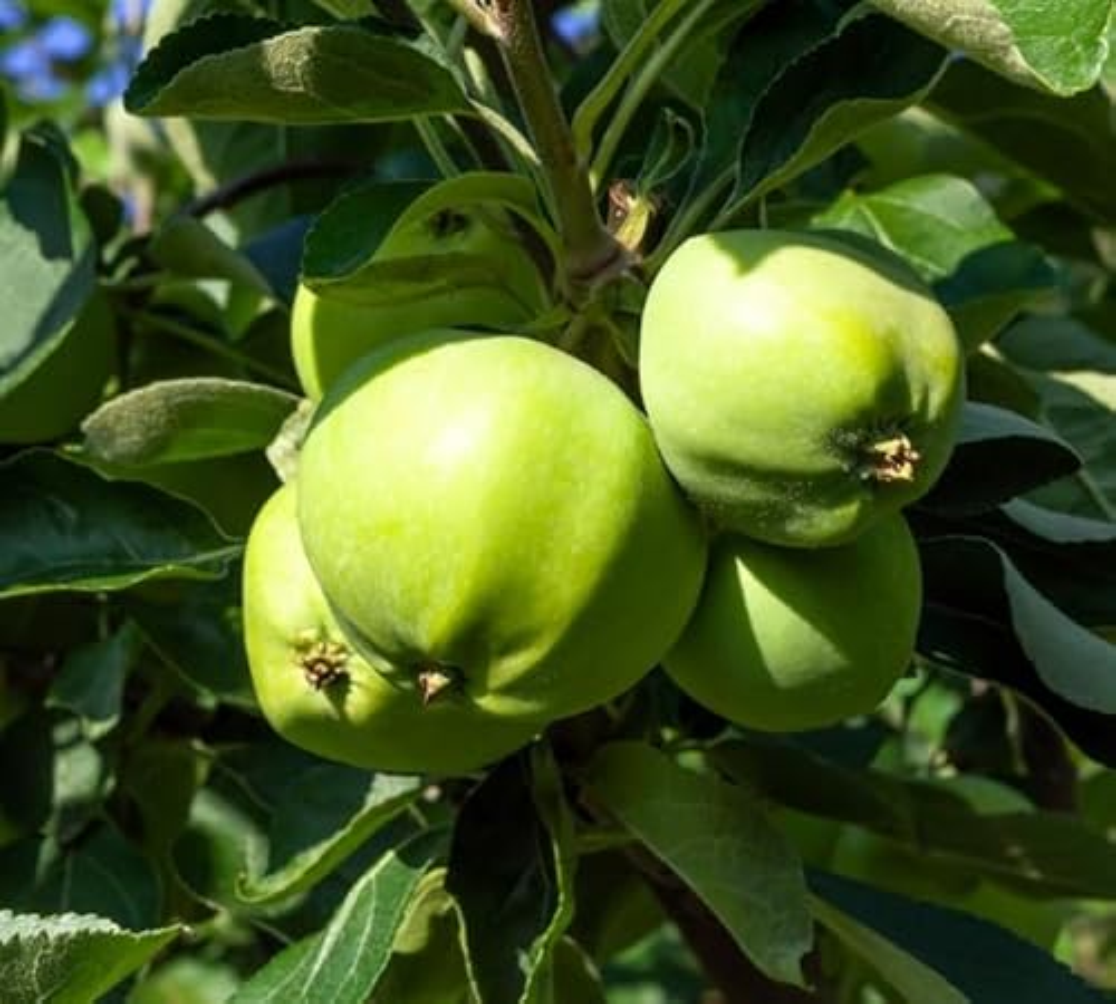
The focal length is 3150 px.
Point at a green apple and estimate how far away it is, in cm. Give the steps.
Location: (496, 525)
Edges: (331, 396), (661, 654)
Apparent span = √((661 - 331)² + (654 - 396)²) = 419 px
Real span ≈ 7.1 cm
Depth = focal length · real span / apparent span = 3150 · 7.1 / 419 = 53.4 cm
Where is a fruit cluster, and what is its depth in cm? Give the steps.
Location: (612, 514)
Edges: (251, 634), (960, 393)
Apparent span = √((960 - 251)² + (634 - 393)²) = 749 px
Real span ≈ 12.9 cm
Depth = focal length · real span / apparent span = 3150 · 12.9 / 749 = 54.3 cm
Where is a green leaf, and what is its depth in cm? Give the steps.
Location: (291, 74)
Edges: (139, 70), (456, 83)
Apparent span = √((456 - 139)² + (83 - 70)²) = 317 px
Real span ≈ 5.7 cm
Depth = focal length · real span / apparent span = 3150 · 5.7 / 317 = 56.6 cm
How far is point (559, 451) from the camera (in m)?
0.531
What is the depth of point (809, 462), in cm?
53.6
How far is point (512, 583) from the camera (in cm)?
52.8
